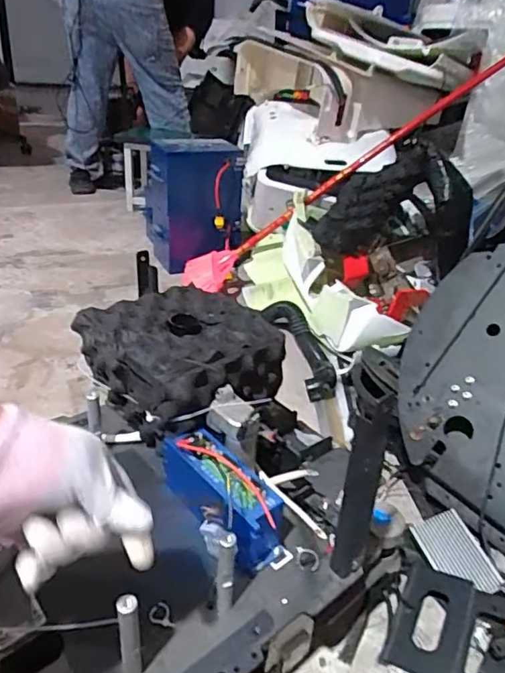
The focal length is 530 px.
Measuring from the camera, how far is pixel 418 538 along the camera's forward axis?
30.89 inches

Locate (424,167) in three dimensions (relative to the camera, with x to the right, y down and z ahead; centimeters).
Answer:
(38.6, -37.8, 118.2)

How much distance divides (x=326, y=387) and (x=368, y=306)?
0.213 meters

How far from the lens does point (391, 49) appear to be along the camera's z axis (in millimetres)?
1446

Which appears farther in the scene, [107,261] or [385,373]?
[107,261]

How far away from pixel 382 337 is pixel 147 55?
163.0cm

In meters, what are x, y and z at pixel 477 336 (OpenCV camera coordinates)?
(0.350, -0.001, 0.829)

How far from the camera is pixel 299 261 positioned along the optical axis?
139.3cm

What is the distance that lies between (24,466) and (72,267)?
1394 millimetres

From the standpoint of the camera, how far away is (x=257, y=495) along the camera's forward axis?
0.538 meters

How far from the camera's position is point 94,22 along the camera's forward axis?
203.4cm

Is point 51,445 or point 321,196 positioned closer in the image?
point 51,445

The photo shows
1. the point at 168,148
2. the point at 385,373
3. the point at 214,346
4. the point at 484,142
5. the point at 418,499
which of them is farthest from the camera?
the point at 484,142

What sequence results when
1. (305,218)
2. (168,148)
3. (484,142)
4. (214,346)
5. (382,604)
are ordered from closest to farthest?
1. (214,346)
2. (382,604)
3. (305,218)
4. (168,148)
5. (484,142)

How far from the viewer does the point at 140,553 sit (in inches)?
14.11

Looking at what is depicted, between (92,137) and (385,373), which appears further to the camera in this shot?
(92,137)

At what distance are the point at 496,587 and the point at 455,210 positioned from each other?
0.788 metres

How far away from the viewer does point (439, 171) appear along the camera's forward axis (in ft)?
3.781

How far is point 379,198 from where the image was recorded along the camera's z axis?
122.5cm

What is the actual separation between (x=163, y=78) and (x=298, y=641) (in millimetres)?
2107

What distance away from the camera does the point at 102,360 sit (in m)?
0.646

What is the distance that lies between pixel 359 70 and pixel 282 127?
288 mm

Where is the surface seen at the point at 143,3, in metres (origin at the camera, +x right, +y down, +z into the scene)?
(-0.409, -1.246, 1.952)
